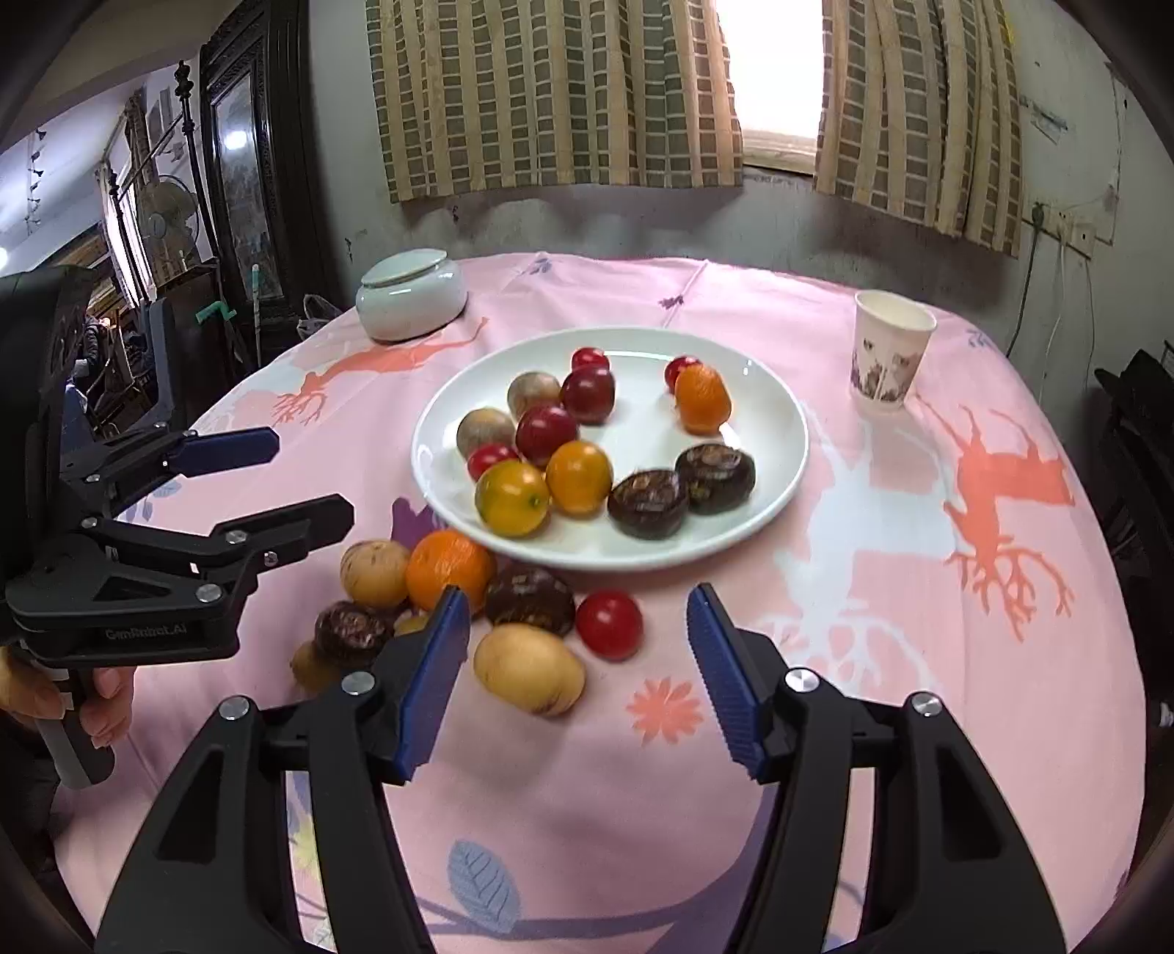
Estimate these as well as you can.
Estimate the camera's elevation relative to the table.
Roughly 19.8cm
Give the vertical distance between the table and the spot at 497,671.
Roughly 3.6cm
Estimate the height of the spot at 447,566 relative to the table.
Roughly 3.5cm
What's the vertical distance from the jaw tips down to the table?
Roughly 8.2cm
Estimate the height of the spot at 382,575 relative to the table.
Roughly 2.9cm
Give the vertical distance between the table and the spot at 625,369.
Roughly 0.0cm
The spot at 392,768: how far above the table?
Roughly 12.5cm
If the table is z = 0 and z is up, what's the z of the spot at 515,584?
Roughly 3.5cm
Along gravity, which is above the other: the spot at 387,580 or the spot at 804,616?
The spot at 387,580
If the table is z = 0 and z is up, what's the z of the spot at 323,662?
Roughly 2.1cm
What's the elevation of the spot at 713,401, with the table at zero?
Roughly 2.9cm
